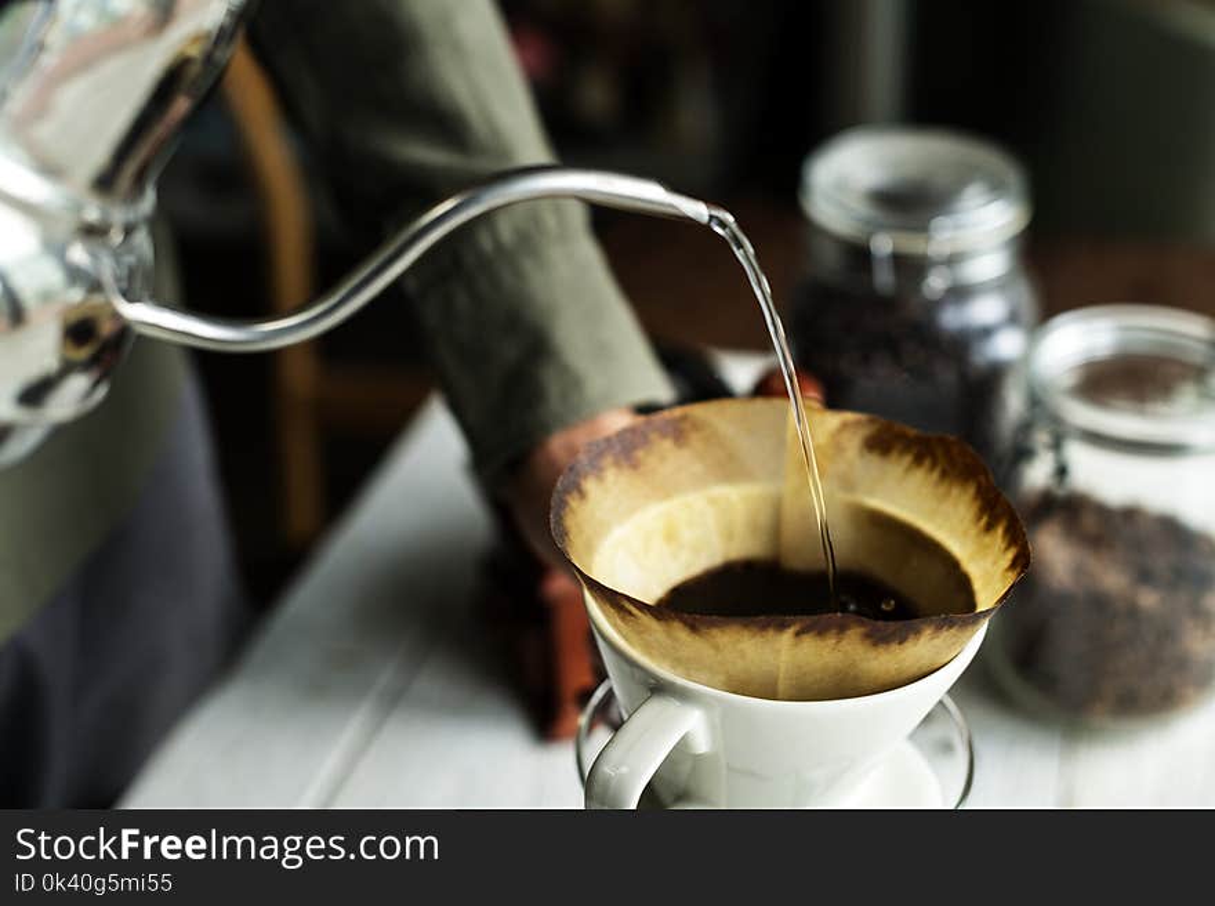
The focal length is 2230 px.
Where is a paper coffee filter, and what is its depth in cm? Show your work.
Pixel: (768, 514)
Edge pixels: (552, 522), (1025, 564)
Span in pixels = √((1025 − 552)² + (564 − 522)²) = 475 px
True span ≈ 13.3 cm
Depth = focal length × true span / span in pixels = 2230 × 13.3 / 475 = 62.4 cm
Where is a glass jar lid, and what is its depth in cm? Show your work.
Pixel: (916, 189)
Edge pixels: (802, 178), (1029, 203)
Span in pixels = √((1029 − 802)² + (203 − 178)²) = 228 px
True span ≈ 9.4 cm
Depth = focal length × true span / span in pixels = 2230 × 9.4 / 228 = 91.9 cm
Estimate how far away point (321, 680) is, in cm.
83.4
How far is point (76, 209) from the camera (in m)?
0.61
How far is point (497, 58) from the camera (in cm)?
80.4
